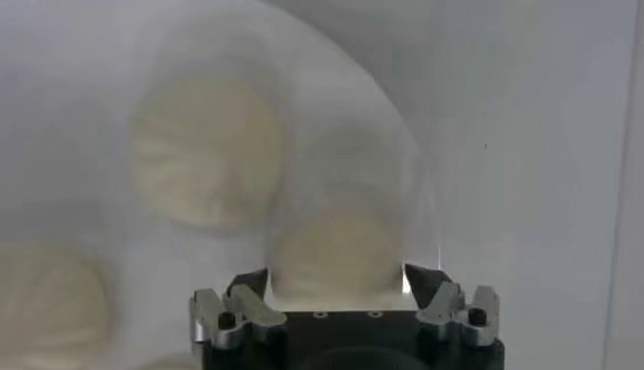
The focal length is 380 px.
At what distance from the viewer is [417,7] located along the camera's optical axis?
25.4 centimetres

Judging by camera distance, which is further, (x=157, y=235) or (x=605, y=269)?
(x=605, y=269)

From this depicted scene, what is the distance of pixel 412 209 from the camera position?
9.30 inches

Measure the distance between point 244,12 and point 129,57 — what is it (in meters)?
0.061

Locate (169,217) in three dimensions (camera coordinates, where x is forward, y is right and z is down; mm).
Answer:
(210, -84, 18)

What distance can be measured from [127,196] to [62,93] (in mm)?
58

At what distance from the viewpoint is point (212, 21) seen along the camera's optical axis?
193mm

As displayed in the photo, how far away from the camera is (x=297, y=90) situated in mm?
214

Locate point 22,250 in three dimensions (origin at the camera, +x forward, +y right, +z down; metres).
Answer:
(0.189, -0.149, 0.033)

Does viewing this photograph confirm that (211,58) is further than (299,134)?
No

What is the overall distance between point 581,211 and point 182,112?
0.315 metres

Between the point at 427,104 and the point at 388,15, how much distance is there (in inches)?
2.50

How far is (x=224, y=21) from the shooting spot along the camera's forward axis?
194 millimetres

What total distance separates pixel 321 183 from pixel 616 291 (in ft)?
0.925

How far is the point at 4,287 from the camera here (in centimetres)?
18.8

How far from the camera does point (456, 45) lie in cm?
26.6

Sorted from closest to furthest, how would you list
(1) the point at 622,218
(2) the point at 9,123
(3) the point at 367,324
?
(3) the point at 367,324 < (2) the point at 9,123 < (1) the point at 622,218

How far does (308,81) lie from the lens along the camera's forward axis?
0.213 meters

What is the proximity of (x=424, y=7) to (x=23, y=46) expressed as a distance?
0.227 m

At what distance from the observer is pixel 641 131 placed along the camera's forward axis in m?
0.316

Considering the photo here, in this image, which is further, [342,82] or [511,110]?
[511,110]

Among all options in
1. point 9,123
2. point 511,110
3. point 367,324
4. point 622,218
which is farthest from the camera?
point 622,218

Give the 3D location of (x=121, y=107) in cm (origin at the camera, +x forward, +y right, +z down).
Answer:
(19.7, -10.3, -4.0)
